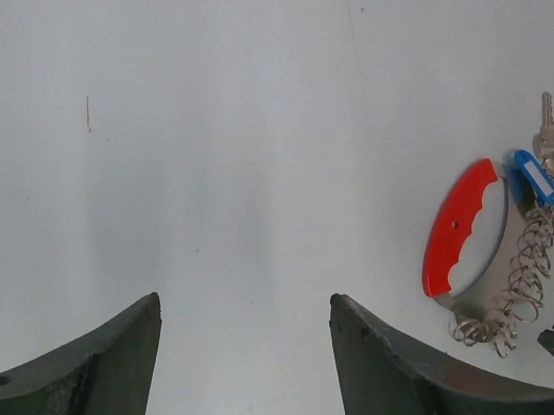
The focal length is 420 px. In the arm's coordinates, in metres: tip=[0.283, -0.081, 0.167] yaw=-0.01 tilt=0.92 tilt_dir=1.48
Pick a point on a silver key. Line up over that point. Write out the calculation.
Silver key: pixel (548, 141)
Where the gripper would land: (225, 287)
Offset right in the image ≈ 0.263 m
Offset up in the image ≈ 0.116 m
Image right, in the arm's axes = (cos(yaw), sin(yaw)) = (cos(-0.01), sin(-0.01)) = (1.000, -0.010)
Image up, in the arm's axes = (-sin(yaw), cos(yaw)) = (0.010, 1.000)
Move = offset right × image right + offset up × image up = 0.263 × (1.000, -0.010) + 0.116 × (0.010, 1.000) = (0.264, 0.113) m
Target = tip + move = (0.283, -0.081) + (0.264, 0.113) = (0.547, 0.032) m
Length of the move = √(0.264² + 0.113²) = 0.287 m
Lined up before moving (within 0.02 m)? 0.287 ≥ 0.02, so no
